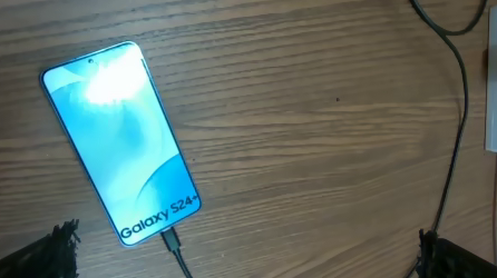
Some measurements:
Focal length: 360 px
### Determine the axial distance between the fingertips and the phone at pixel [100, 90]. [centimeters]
19.1

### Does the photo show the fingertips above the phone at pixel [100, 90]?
no

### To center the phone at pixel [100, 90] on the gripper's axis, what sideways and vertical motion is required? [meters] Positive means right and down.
[-0.116, 0.027]

